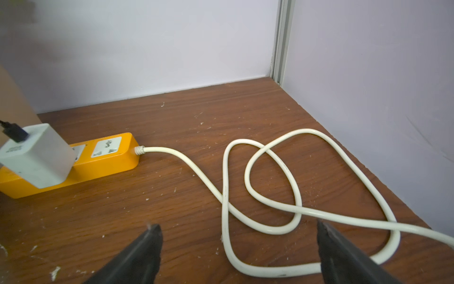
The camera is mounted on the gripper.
the white charger cube at 48,151 distance along gripper axis	3.9 inches.
sideways alignment to the white charger cube at 48,151	Left 8.7 inches.
